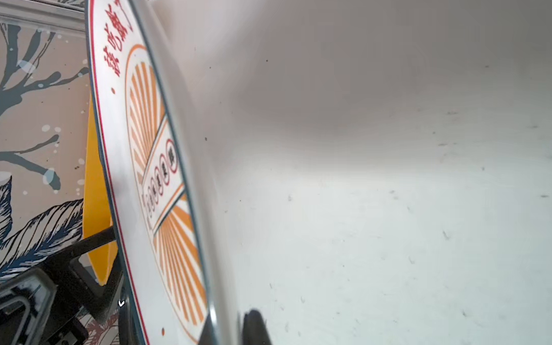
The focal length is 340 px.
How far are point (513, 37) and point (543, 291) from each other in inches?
4.01

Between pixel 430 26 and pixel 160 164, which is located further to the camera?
pixel 430 26

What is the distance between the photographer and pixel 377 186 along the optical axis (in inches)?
8.67

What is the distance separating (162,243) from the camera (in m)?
0.152

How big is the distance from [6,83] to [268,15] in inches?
22.15

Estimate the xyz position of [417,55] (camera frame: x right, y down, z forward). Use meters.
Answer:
(0.077, -0.062, 0.196)

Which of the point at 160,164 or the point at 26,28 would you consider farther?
the point at 26,28

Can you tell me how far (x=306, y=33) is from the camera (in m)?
0.263

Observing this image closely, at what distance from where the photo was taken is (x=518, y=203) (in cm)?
16.6

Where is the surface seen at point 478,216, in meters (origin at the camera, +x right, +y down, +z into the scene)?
(0.094, 0.018, 0.178)

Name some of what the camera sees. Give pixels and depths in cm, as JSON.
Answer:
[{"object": "sunburst plate", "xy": [140, 168], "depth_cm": 15.8}]

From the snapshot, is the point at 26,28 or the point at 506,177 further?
the point at 26,28

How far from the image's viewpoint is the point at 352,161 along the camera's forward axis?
23.4 cm

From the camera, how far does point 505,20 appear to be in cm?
16.4

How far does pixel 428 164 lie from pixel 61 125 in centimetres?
67.0

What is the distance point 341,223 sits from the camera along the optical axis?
9.53 inches

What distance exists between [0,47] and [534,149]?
76.5cm

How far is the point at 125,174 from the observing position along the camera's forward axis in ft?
0.598
